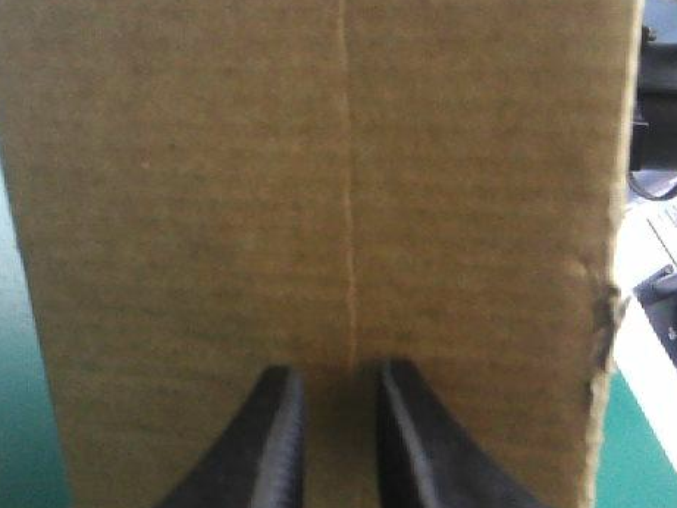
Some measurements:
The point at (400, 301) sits 0.119 m from the camera.
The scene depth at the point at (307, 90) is 0.111 m.
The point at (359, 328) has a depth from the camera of 0.123 m.
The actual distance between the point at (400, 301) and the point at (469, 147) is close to 0.028 m.
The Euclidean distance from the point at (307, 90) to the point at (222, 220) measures 0.027 m.
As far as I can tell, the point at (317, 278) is 0.121 m from the camera.
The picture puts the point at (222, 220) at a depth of 0.122 m.
